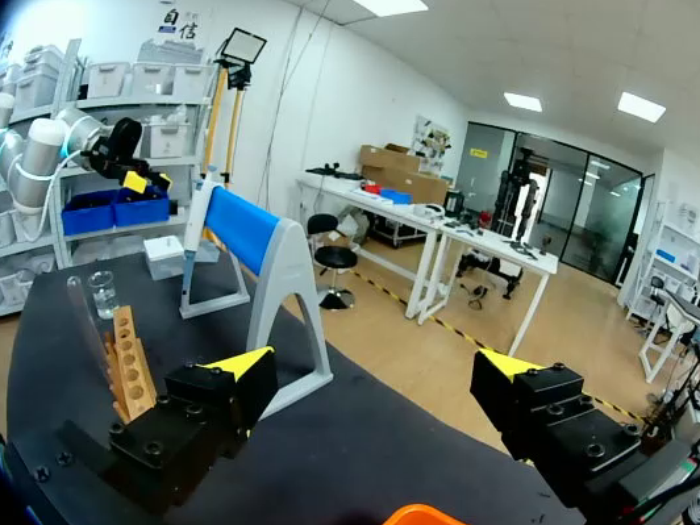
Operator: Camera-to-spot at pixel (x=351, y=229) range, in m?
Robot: 2.989 meters
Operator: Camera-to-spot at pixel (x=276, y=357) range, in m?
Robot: 0.457 meters
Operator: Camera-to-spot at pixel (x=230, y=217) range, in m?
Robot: 0.355 meters
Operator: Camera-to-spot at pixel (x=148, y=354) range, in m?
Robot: 0.376 meters
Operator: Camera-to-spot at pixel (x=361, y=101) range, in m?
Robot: 3.072 meters
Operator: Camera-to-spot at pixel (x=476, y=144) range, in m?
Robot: 5.114 meters
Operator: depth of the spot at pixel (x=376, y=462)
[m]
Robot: 0.292 meters
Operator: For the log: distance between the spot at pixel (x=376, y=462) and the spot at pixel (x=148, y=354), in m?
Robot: 0.411 meters
